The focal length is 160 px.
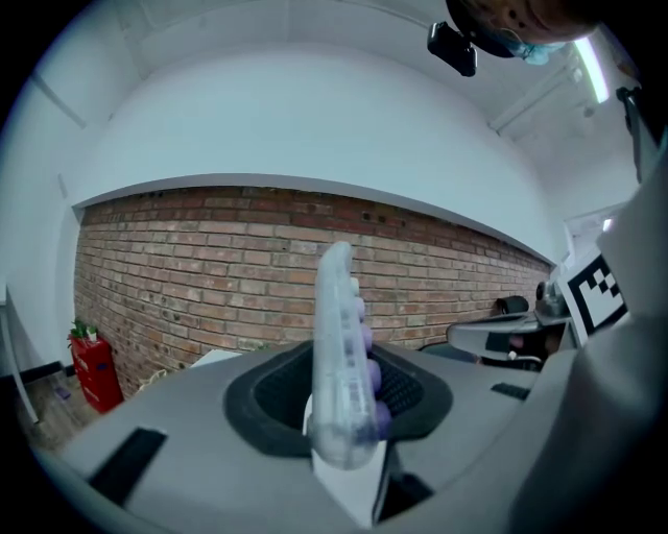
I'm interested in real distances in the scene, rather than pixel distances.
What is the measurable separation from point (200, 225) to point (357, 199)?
698 mm

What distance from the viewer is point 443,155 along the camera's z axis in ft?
2.068

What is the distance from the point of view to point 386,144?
56.7cm

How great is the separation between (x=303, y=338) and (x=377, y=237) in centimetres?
52.3

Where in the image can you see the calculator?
[339, 355]

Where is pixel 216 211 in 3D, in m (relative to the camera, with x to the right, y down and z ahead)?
(-0.504, -0.238, 0.562)

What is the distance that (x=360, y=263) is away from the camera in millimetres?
646

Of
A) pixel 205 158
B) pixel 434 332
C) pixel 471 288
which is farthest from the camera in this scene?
pixel 471 288

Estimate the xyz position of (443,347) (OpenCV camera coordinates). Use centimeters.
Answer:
(53.5, 40.1, 63.4)

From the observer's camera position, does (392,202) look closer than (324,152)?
No

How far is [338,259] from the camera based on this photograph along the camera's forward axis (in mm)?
125

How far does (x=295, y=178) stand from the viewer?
50.5cm

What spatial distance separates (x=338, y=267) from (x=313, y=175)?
501 mm

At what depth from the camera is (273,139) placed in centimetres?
48.6

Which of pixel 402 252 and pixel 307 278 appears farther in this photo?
pixel 402 252

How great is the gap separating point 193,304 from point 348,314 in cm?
73.1

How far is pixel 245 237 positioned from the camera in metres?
0.577

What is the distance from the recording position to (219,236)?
55.9 cm
